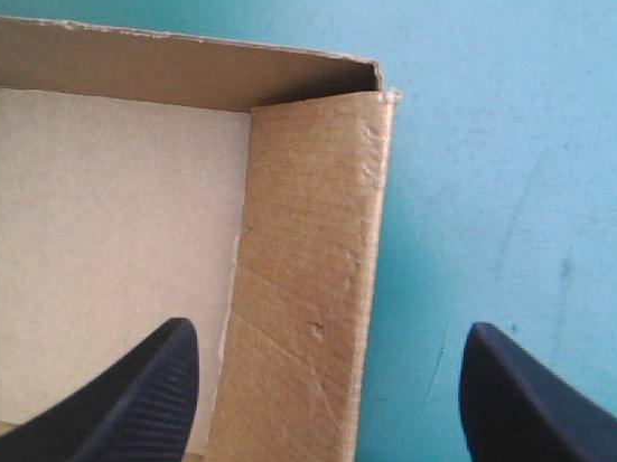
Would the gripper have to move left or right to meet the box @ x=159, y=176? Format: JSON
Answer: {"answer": "left"}
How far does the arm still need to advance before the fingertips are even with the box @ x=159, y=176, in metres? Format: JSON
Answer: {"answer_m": 0.17}
